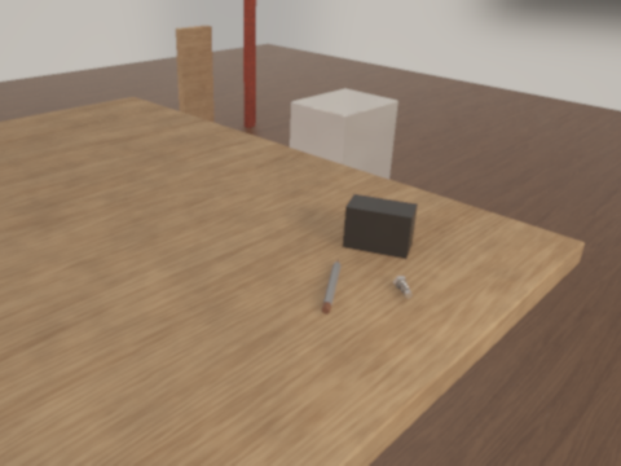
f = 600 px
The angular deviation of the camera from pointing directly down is 64°.
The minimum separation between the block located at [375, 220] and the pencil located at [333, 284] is 37 mm.
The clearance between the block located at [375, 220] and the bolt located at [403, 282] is 58 mm.
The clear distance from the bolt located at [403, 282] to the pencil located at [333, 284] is 57 mm.
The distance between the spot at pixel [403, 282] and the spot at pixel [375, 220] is 89 mm.
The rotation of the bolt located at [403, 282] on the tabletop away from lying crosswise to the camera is 79°.
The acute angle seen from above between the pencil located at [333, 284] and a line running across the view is 81°.
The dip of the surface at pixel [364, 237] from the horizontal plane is 90°.
